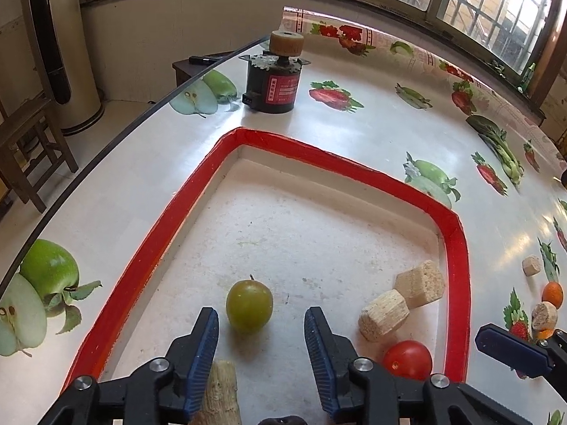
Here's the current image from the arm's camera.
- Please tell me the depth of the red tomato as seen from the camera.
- About 0.118 m
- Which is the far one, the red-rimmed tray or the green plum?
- The red-rimmed tray
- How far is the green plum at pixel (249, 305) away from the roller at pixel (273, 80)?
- About 0.221 m
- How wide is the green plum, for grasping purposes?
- About 0.028 m
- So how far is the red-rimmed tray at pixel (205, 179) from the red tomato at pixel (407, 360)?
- About 0.170 m
